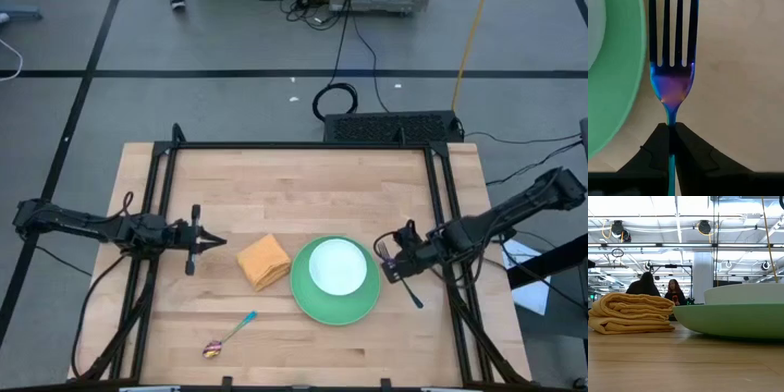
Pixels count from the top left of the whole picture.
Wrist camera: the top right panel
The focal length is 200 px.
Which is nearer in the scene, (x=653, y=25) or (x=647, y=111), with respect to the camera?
(x=653, y=25)

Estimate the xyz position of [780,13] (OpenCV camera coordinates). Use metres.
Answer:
(0.066, -0.060, 0.151)

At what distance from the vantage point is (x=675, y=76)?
0.10 meters

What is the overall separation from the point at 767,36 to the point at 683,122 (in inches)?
3.76

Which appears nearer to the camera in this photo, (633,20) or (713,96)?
(633,20)

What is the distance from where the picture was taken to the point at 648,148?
2.83 inches

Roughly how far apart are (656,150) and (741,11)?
5.14 inches

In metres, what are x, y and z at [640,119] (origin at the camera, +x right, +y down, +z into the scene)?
(-0.045, 0.021, 0.191)

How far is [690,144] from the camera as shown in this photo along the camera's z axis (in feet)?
0.26

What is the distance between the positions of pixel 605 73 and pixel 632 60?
0.04 m

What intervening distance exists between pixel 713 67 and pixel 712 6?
0.05 metres

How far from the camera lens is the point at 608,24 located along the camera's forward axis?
0.521ft

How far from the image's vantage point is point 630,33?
0.492 feet

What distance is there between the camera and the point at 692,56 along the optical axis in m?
0.11

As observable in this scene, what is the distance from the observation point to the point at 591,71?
177mm

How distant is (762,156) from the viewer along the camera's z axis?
173 mm

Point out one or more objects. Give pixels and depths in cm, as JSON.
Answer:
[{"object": "green plate", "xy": [602, 108], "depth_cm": 18.1}, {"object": "fork", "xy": [673, 84], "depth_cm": 10.2}]

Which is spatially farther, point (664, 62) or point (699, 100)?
point (699, 100)
